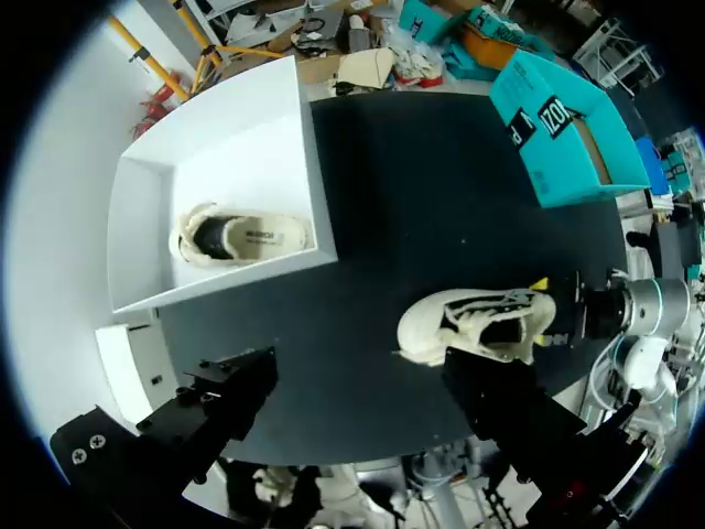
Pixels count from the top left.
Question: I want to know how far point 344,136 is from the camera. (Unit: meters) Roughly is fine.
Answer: around 0.35 m

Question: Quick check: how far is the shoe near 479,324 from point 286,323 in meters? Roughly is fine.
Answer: around 0.27 m

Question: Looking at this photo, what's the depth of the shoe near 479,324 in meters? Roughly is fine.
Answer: around 0.25 m

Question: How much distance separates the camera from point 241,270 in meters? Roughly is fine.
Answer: around 0.20 m

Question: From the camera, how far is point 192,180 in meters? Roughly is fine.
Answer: around 0.35 m

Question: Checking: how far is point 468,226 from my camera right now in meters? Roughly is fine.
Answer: around 0.34 m

